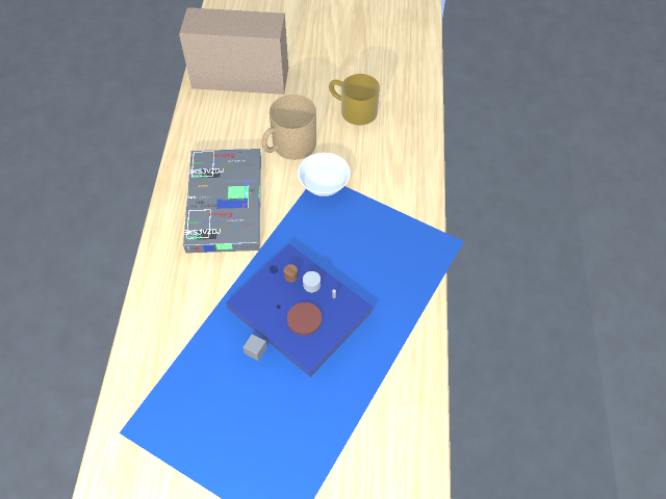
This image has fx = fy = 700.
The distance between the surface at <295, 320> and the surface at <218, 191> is 291 millimetres.
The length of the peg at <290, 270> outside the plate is 20 millimetres.
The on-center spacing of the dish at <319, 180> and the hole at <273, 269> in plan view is 216 millimetres.
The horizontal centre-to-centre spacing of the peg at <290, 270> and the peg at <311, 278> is 38 millimetres.
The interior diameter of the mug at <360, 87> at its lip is 69 millimetres.
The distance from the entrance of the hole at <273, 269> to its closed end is 13 millimetres.
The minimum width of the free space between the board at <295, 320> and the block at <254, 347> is 8 millimetres.
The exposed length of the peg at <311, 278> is 20 millimetres.
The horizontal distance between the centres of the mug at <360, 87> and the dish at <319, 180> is 185 millimetres.
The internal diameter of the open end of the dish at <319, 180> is 90 millimetres.
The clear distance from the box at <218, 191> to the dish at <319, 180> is 68 millimetres.
